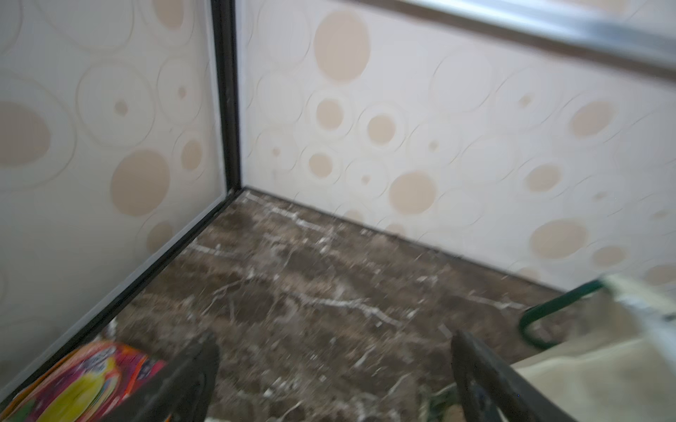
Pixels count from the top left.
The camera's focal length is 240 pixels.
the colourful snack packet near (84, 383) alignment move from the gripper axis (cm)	left 25.4, then down 16.7
